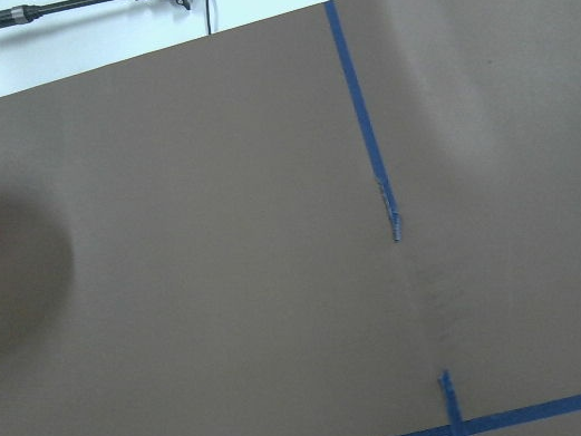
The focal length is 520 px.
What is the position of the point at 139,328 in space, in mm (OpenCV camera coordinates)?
(-125, 92, 435)

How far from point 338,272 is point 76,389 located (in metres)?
0.235

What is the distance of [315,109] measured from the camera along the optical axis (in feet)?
1.546

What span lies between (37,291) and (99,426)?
0.441ft

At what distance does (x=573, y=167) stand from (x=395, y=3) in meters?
0.222

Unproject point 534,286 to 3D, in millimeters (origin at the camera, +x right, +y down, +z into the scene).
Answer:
(183, 51, 380)

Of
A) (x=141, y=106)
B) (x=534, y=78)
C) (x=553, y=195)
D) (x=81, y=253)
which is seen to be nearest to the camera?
(x=553, y=195)

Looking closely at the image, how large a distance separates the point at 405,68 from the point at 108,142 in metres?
0.286

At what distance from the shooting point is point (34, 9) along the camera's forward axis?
682mm

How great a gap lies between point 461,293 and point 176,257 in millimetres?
237

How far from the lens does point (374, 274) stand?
0.409 meters

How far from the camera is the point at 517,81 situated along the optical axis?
0.439m

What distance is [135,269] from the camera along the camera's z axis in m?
0.454

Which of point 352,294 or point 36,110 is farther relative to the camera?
point 36,110

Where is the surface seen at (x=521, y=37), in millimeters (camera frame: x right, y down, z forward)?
(203, -159, 453)

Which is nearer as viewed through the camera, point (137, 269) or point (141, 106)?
point (137, 269)

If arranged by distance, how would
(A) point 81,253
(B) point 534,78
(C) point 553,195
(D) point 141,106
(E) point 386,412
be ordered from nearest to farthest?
(E) point 386,412, (C) point 553,195, (B) point 534,78, (A) point 81,253, (D) point 141,106

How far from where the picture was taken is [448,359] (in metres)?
0.376

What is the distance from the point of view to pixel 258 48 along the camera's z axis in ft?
1.664

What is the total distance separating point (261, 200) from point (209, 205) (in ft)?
0.156

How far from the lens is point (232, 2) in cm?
64.9

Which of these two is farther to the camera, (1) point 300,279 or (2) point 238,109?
(2) point 238,109

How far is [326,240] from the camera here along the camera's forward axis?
42.7cm
